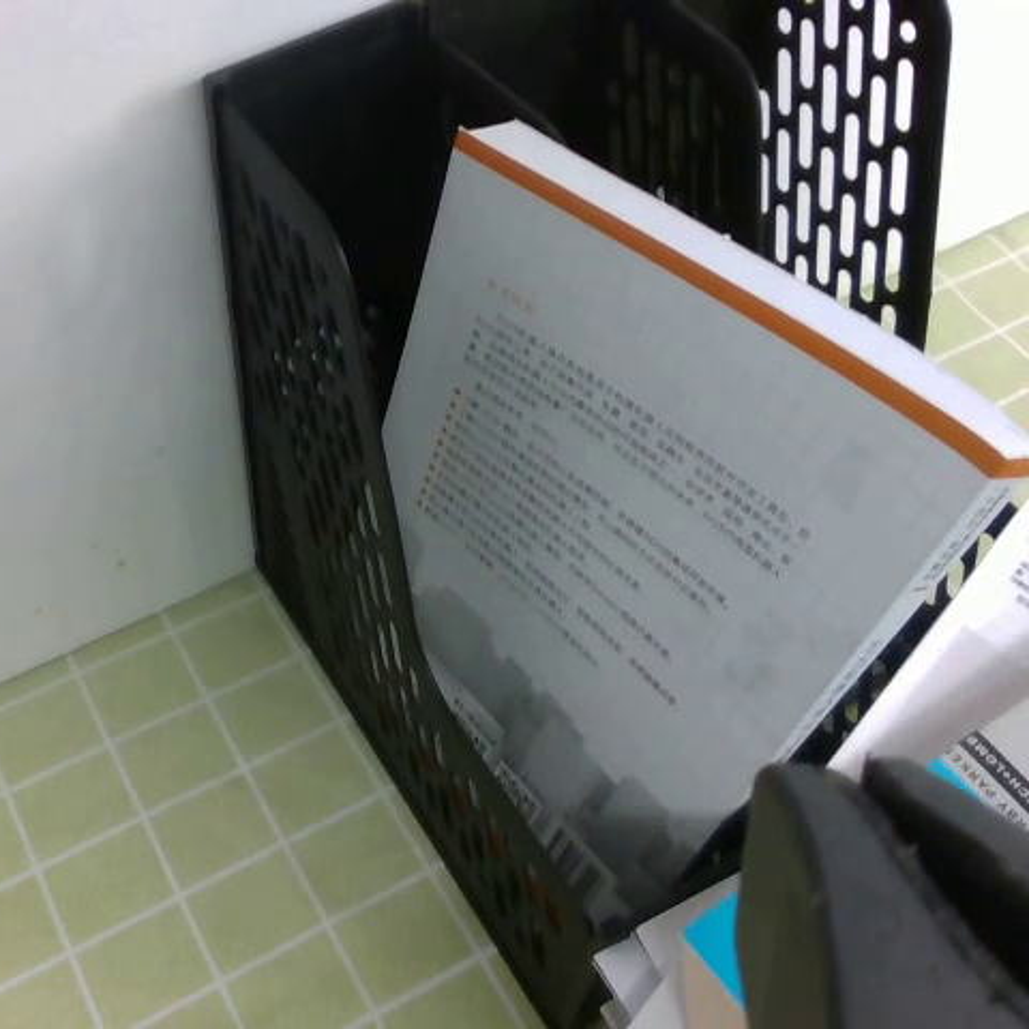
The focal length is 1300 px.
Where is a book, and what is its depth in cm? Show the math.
Pixel: (682, 483)
Opposite edges: (407, 337), (835, 698)
Apparent size = sqrt((835 - 407)^2 + (698 - 337)^2) = 560 px
Actual size: about 19.6 cm
Distance from the camera = focal length * actual size / apparent size = 1300 * 19.6 / 560 = 45.5 cm
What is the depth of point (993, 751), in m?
0.434
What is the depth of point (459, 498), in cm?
50.5
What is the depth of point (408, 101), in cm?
49.1
